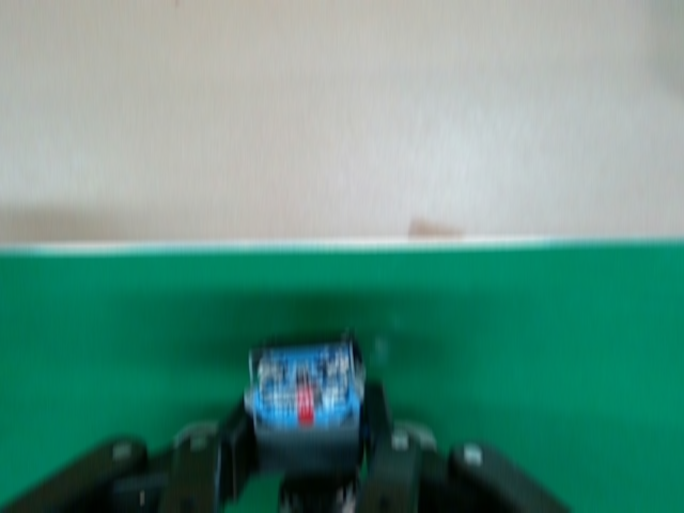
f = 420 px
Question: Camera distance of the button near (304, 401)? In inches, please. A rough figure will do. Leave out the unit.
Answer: 5

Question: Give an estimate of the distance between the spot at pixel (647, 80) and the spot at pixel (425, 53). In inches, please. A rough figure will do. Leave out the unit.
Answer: 4

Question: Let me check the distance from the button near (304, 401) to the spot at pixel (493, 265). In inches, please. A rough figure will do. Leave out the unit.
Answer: 3

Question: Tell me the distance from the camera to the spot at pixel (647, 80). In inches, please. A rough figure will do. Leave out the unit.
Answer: 8

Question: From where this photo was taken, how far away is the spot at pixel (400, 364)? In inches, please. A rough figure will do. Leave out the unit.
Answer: 6

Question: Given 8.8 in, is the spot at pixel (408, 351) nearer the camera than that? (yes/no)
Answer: yes

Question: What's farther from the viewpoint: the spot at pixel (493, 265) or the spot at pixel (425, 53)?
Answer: spot at pixel (425, 53)

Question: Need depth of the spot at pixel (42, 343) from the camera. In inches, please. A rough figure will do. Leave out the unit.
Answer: 7

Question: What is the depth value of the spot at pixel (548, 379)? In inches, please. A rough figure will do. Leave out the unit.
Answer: 6

